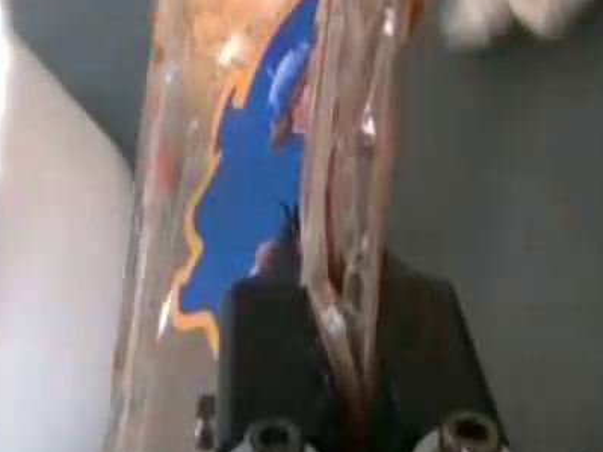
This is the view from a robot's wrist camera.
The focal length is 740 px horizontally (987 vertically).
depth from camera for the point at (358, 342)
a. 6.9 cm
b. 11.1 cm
b
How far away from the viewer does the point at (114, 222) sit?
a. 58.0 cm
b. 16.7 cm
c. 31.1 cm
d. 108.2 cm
c
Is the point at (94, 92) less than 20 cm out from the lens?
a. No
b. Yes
a
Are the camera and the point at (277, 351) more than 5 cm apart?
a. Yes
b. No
a
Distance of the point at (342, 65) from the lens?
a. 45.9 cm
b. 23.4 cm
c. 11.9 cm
c
